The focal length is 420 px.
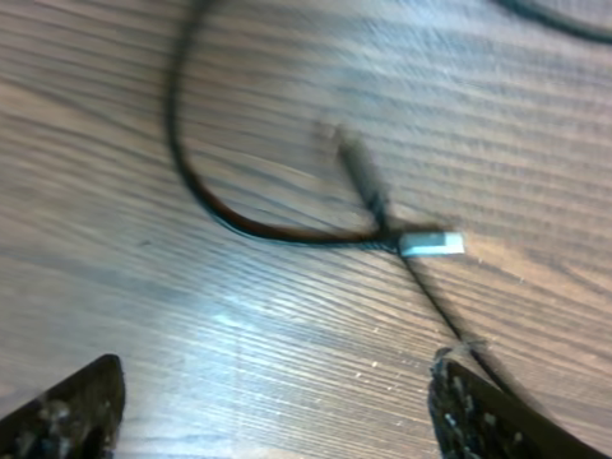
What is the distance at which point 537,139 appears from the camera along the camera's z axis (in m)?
0.17

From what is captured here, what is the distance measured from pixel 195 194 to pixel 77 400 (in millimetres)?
108

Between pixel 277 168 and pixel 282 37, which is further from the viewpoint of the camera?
pixel 277 168

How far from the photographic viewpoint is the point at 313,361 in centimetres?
21.5

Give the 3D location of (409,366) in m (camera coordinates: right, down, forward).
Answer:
(0.054, 0.072, 0.220)

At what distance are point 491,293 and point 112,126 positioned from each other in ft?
0.60

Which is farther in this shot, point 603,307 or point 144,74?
point 603,307

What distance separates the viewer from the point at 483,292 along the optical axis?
20.1 cm

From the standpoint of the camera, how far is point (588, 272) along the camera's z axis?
0.20 m

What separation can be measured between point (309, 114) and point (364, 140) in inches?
0.96

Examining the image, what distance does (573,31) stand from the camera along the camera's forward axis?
15.3cm

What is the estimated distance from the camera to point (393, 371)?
0.22 m

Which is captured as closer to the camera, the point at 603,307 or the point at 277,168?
the point at 277,168

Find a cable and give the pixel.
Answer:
(253, 230)

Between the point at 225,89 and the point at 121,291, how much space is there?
105mm

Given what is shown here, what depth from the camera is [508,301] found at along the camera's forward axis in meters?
0.20

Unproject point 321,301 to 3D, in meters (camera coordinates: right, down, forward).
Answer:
(0.007, 0.034, 0.198)

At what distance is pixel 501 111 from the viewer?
164mm
